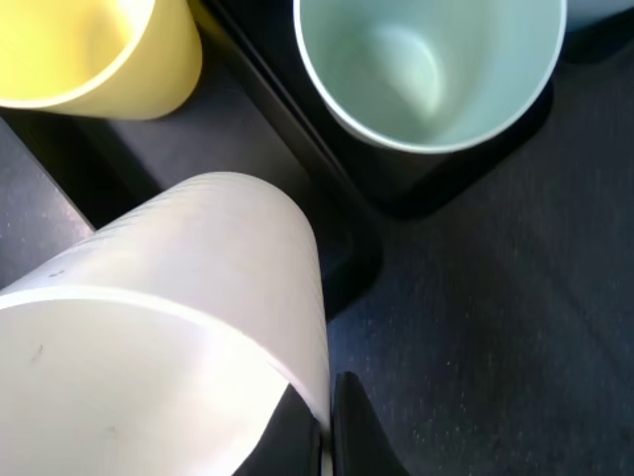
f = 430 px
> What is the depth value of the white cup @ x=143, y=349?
Approx. 111 mm
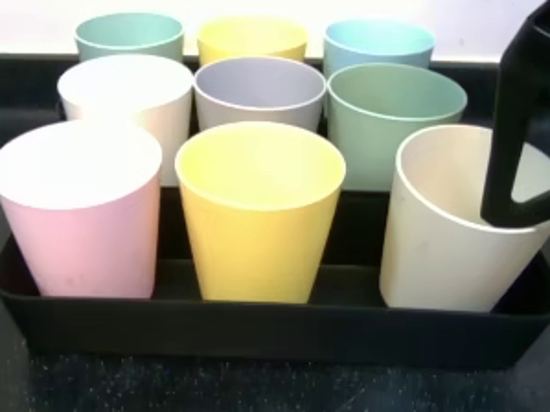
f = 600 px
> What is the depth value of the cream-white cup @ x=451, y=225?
Approx. 246 mm
